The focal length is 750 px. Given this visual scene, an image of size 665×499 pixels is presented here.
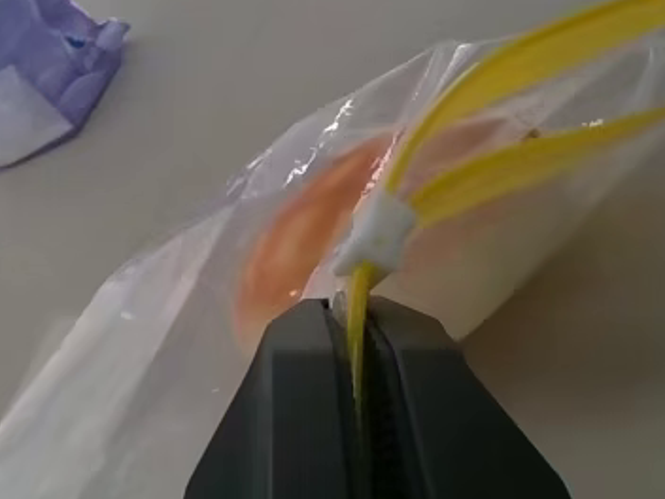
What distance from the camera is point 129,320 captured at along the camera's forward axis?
0.28m

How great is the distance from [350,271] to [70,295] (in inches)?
10.33

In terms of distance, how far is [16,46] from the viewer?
1.428 feet

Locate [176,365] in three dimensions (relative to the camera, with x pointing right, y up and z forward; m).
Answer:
(-0.051, -0.039, 0.243)

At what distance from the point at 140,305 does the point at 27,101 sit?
0.23 metres

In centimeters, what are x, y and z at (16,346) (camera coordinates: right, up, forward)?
(-14.2, -4.4, 32.3)

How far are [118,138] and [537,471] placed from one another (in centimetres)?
39.7

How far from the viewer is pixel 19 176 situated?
47.1 cm

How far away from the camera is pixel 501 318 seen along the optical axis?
0.647ft

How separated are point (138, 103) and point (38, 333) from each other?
17.8cm

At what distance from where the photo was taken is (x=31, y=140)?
1.545ft

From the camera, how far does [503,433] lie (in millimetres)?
70

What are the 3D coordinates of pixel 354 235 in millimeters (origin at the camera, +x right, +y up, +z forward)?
(3, 2, 97)

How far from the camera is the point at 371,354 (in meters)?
0.08

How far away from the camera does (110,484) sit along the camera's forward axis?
224 mm

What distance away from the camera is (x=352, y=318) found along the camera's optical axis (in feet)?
0.29
